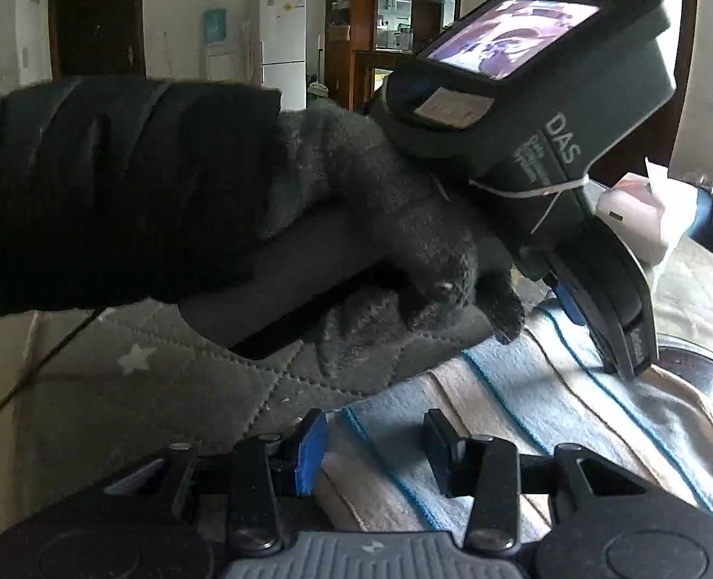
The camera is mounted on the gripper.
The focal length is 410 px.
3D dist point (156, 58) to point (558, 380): 445 cm
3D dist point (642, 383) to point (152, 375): 29 cm
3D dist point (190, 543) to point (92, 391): 21 cm
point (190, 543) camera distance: 5 cm
